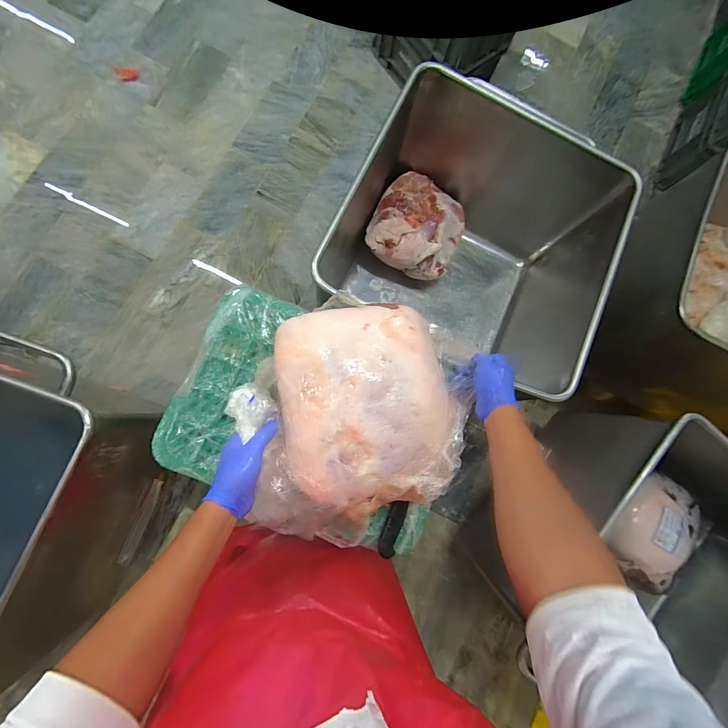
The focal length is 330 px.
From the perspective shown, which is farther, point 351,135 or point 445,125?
point 351,135

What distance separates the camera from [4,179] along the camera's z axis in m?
1.277

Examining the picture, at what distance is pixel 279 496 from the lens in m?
0.477

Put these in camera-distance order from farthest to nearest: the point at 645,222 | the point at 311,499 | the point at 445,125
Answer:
the point at 645,222, the point at 445,125, the point at 311,499

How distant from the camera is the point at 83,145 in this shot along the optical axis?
1331mm

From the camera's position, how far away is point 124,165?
1.341 m

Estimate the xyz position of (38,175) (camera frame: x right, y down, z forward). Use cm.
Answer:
(-128.0, -74.3, 129.9)

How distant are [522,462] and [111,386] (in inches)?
56.63

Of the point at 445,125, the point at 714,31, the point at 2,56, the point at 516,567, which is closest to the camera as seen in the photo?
the point at 516,567

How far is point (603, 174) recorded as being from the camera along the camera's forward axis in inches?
35.01

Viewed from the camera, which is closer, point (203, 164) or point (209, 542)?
point (209, 542)

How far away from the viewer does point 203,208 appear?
1392 mm

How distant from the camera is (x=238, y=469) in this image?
462mm

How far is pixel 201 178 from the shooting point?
139.0cm

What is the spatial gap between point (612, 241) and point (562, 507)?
0.768m

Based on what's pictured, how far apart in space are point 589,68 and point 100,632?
2.501 meters

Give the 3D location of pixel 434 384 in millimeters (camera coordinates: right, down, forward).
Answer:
(112, 33, 524)

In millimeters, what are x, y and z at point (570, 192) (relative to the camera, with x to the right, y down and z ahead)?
(627, -520, 1001)

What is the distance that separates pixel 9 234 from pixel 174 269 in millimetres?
610

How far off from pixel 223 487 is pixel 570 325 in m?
0.907

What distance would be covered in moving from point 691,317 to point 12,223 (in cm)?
246.9

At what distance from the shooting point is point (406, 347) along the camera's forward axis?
1.636ft
